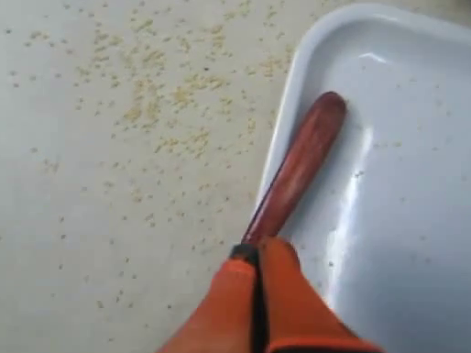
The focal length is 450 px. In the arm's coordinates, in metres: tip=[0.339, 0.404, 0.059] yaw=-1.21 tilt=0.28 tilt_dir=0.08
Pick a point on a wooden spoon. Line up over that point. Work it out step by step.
Wooden spoon: pixel (320, 129)
Where the gripper would land: (242, 224)
Gap right in the picture ≈ 0.030 m
Gap up in the picture ≈ 0.040 m
Picture right, in the arm's axes = (cos(yaw), sin(yaw)) = (cos(-1.21), sin(-1.21)) = (0.353, -0.936)
Picture up, in the arm's axes = (-sin(yaw), cos(yaw)) = (0.936, 0.353)
Move = gap right · picture right + gap up · picture up = 0.030 · (0.353, -0.936) + 0.040 · (0.936, 0.353) = (0.048, -0.014) m
New position = tip + move = (0.339, 0.404) + (0.048, -0.014) = (0.387, 0.390) m
Length of the move = √(0.048² + (-0.014)²) = 0.050 m
Lined up to begin with (within 0.02 m)? 0.050 ≥ 0.02, so no
